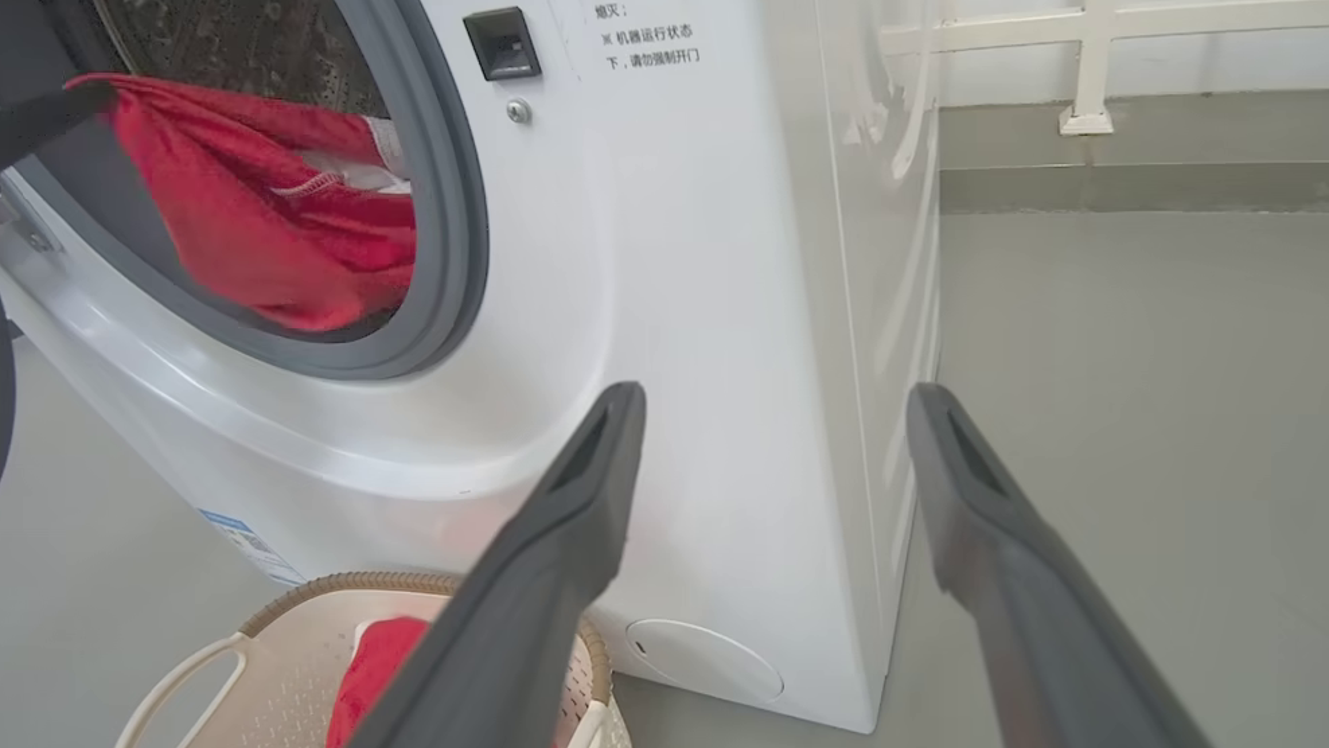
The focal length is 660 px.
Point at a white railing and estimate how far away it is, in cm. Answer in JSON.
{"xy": [1092, 24], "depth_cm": 81.7}
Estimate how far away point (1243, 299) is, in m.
0.69
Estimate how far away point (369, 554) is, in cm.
47.4
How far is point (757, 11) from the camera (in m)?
0.17
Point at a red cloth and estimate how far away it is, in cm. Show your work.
Position in the image: (303, 253)
Endpoints: (222, 296), (256, 97)
Size in pixels = sqrt((256 - 222)**2 + (296 - 97)**2) = 202 px
Actual size ~ 10.5 cm
Depth = focal length * actual size / size in pixels = 660 * 10.5 / 202 = 34.3 cm
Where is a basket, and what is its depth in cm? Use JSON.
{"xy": [254, 737], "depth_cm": 41.7}
